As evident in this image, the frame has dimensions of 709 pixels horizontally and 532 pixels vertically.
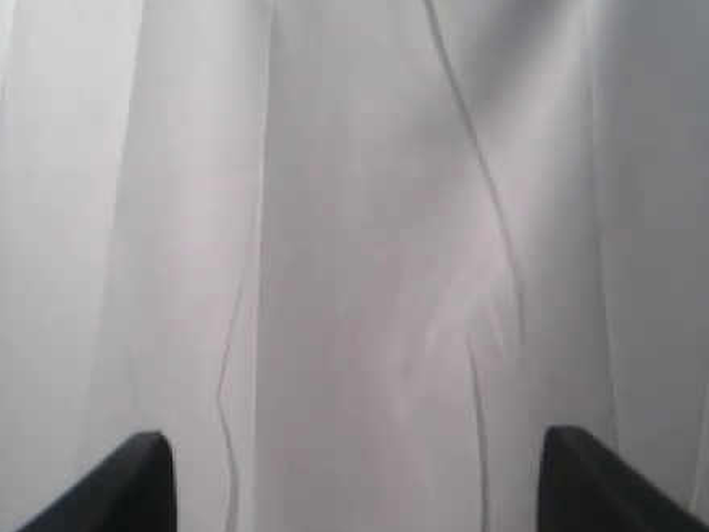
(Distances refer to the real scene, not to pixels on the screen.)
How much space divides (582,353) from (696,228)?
11.9cm

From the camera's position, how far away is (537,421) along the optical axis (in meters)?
0.52

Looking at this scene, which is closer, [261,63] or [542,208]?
[542,208]

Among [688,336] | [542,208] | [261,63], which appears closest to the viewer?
[688,336]

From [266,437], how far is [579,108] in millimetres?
327

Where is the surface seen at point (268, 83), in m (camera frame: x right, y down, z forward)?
(-0.068, -0.145, 0.629)

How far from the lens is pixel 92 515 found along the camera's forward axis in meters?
0.09

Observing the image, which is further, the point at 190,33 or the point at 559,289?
the point at 190,33

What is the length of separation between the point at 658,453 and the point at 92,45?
53.3cm

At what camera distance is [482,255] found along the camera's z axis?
56.3 cm

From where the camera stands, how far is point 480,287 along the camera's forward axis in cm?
55.5

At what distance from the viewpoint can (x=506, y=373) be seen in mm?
533

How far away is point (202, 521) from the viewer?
21.18 inches

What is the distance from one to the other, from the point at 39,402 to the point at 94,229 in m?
0.14

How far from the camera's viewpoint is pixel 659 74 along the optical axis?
22.87 inches

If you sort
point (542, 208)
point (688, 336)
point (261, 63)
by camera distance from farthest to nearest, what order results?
point (261, 63) → point (542, 208) → point (688, 336)

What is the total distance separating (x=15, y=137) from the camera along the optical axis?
65.1 centimetres

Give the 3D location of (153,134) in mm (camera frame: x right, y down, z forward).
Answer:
(-158, -104, 630)

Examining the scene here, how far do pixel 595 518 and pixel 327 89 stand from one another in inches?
21.88

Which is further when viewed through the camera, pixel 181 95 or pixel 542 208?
pixel 181 95

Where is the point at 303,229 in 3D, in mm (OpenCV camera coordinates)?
(-38, -27, 591)

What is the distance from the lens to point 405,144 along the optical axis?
1.975 ft

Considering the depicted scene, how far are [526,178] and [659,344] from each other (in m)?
0.15
